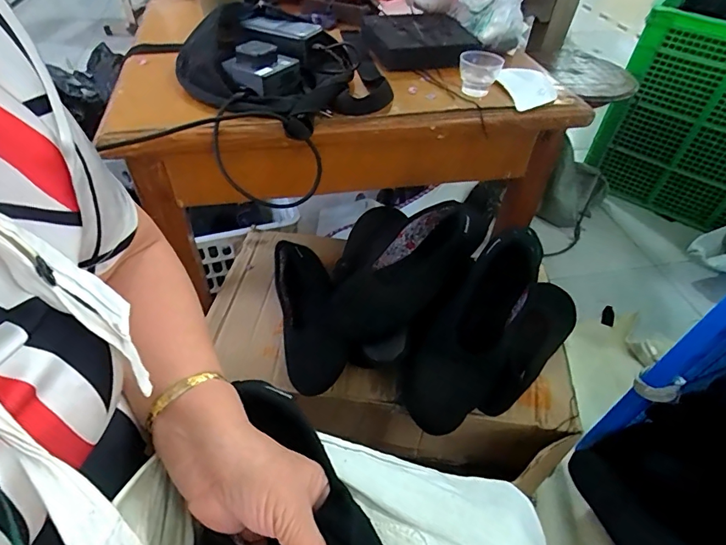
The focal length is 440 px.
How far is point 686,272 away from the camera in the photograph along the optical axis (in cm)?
116.2

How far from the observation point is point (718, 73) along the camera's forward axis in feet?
3.49

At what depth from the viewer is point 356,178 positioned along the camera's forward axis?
59.1 cm

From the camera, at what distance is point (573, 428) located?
0.58 meters

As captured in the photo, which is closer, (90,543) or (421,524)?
(90,543)

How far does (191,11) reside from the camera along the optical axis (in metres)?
0.90

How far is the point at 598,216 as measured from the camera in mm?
1318

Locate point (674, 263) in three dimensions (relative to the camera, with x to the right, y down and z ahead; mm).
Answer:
(849, -23, 1188)

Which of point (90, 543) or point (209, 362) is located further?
point (209, 362)

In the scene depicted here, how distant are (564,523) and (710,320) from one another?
432mm

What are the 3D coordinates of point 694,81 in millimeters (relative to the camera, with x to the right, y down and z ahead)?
(822, -473, 1082)

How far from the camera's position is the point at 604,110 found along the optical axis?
3.946ft

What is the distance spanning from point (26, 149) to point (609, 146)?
1439 mm

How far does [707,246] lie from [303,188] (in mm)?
1115

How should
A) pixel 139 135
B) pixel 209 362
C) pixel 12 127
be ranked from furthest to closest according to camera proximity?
pixel 139 135 → pixel 209 362 → pixel 12 127

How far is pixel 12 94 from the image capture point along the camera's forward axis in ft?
0.64

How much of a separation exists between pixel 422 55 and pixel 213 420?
0.55 m

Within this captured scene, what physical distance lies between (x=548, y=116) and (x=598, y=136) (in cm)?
87.9

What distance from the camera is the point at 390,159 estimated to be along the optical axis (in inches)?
22.33

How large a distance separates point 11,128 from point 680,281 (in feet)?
4.47

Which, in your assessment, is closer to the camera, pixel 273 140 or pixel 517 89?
pixel 273 140

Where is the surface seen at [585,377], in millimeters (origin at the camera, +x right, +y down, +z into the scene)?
(477, 224, 934)

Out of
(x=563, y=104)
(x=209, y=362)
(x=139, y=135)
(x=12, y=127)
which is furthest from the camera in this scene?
(x=563, y=104)
